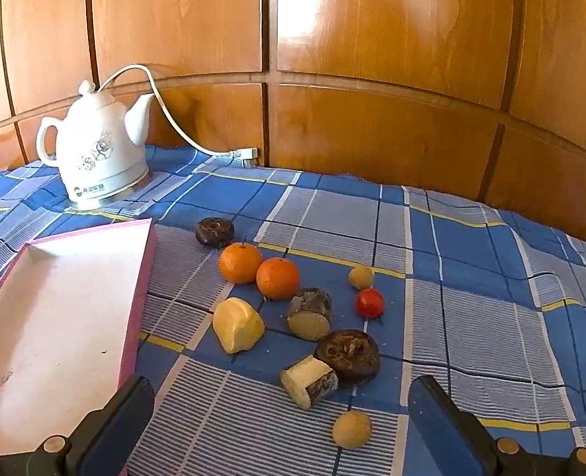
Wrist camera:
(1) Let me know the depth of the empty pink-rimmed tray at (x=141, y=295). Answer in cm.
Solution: Somewhere near 26 centimetres.
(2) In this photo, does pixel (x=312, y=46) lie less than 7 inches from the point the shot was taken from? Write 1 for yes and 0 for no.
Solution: 0
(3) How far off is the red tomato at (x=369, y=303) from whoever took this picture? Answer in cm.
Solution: I'd estimate 27 centimetres.
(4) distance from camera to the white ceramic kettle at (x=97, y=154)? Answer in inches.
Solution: Estimated at 16 inches.
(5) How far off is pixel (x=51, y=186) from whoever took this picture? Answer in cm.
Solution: Roughly 49 centimetres from the viewpoint.
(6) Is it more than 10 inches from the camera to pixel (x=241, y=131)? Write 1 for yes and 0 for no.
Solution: 1
